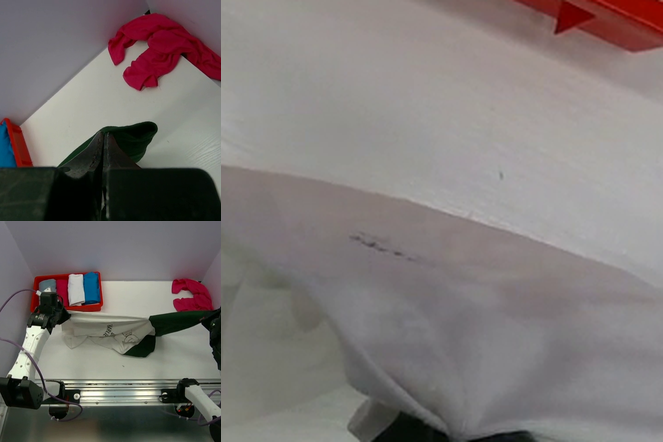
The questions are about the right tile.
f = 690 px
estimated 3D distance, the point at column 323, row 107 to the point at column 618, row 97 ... 0.17 m
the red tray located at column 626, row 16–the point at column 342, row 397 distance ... 0.23 m
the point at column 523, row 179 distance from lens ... 0.39 m
